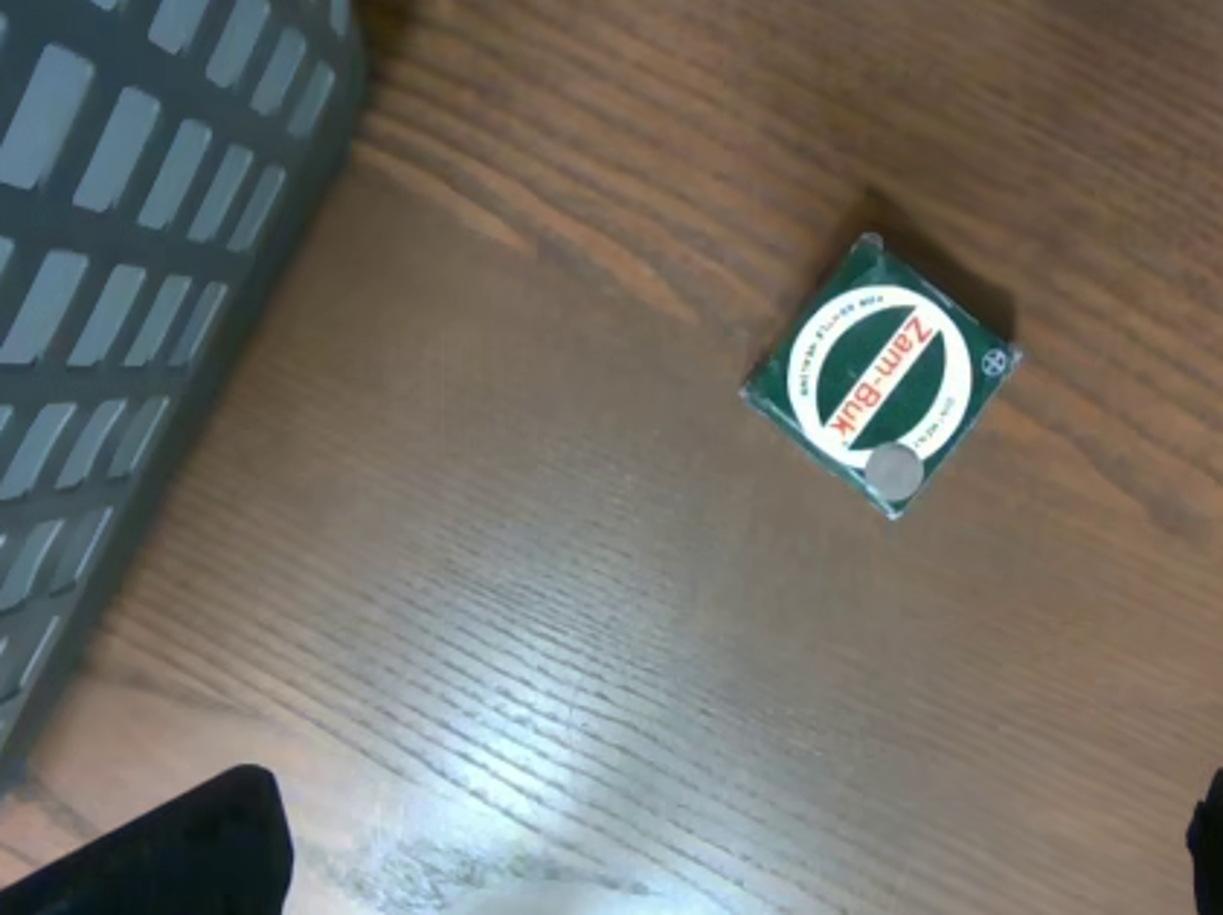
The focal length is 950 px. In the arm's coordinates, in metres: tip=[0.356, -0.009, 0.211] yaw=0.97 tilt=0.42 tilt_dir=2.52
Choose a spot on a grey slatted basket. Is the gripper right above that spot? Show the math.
Grey slatted basket: pixel (74, 123)
Spot straight below the gripper: (720, 569)
Gap right in the image ≈ -0.121 m
Gap up in the image ≈ 0.099 m
Image right, in the arm's axes = (cos(yaw), sin(yaw)) = (cos(0.97), sin(0.97)) = (0.565, 0.825)
Image up, in the arm's axes = (-sin(yaw), cos(yaw)) = (-0.825, 0.565)
Move = gap right · image right + gap up · image up = -0.121 · (0.565, 0.825) + 0.099 · (-0.825, 0.565) = (-0.150, -0.044) m
Target = tip + move = (0.356, -0.009) + (-0.150, -0.044) = (0.206, -0.053) m
Length of the move = √((-0.150)² + (-0.044)²) = 0.156 m
Lined up (within 0.02 m)? 0.156 ≥ 0.02, so no
